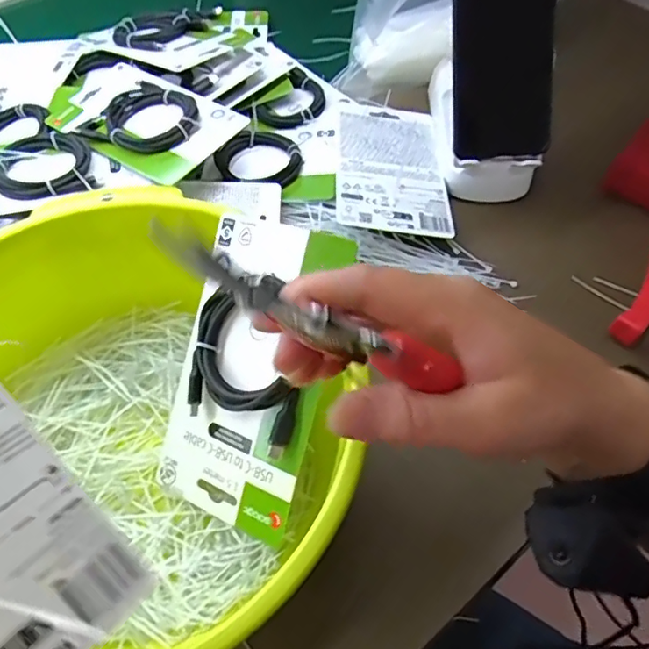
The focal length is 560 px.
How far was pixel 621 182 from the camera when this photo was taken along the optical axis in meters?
0.493

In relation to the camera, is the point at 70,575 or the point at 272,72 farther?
the point at 272,72

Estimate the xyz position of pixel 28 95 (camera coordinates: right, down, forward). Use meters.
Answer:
(-0.300, -0.232, 0.563)

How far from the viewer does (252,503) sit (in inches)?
12.83

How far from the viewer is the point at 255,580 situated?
1.030 feet

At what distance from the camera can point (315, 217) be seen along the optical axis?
48.5 cm

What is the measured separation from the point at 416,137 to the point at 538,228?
5.67 inches

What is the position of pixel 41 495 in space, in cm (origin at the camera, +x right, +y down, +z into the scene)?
(-10.3, 6.2, 20.3)

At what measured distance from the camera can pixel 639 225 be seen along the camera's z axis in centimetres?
50.0

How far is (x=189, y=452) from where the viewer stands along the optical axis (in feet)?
1.149

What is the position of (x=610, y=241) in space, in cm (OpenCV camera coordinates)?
(25.7, -7.4, 49.8)

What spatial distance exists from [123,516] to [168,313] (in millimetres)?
146

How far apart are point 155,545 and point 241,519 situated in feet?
0.179

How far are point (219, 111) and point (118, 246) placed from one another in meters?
0.182

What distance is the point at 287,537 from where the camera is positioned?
326 mm

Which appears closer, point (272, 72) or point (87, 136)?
point (87, 136)

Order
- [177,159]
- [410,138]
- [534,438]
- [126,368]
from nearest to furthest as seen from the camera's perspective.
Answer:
[534,438] < [126,368] < [177,159] < [410,138]

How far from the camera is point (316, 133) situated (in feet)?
1.762

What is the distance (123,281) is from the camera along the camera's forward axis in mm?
403

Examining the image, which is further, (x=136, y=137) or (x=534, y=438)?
(x=136, y=137)

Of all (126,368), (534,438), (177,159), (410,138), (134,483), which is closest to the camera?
(534,438)

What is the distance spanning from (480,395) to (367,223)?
0.289 m

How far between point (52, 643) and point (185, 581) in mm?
137
